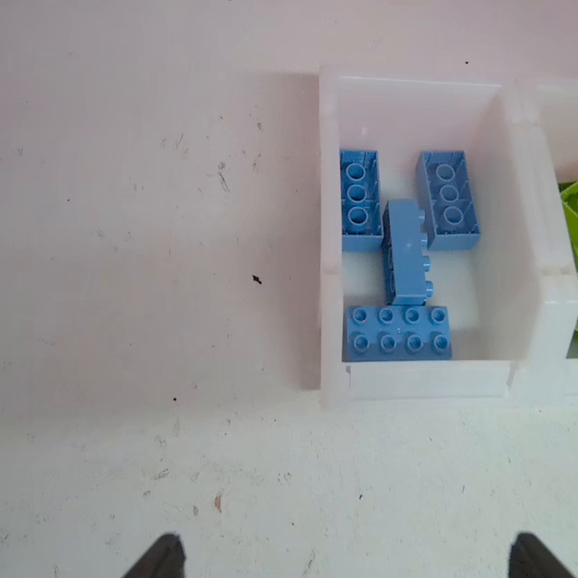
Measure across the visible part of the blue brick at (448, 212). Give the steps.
Actual span ~ 6.9 cm
Endpoints: (435, 151), (456, 250)
Span in pixels = sqrt((456 - 435)**2 + (250 - 151)**2) = 101 px
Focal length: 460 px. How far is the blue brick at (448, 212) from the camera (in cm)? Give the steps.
Distance = focal length * actual span / span in pixels = 460 * 6.9 / 101 = 31.4 cm
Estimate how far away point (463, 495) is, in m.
0.272
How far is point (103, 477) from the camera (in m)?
0.255
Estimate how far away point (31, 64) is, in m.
0.348
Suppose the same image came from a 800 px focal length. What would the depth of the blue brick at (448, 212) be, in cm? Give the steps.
Distance = focal length * actual span / span in pixels = 800 * 6.9 / 101 = 54.7 cm
